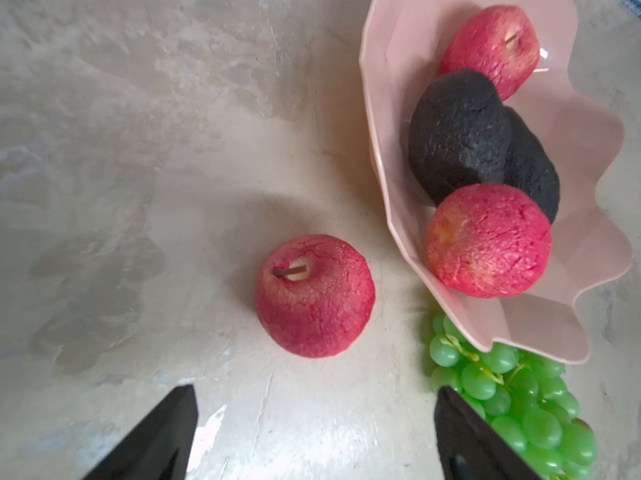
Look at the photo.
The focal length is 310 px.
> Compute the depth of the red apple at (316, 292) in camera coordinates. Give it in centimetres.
~13 centimetres
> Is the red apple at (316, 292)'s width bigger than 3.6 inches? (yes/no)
No
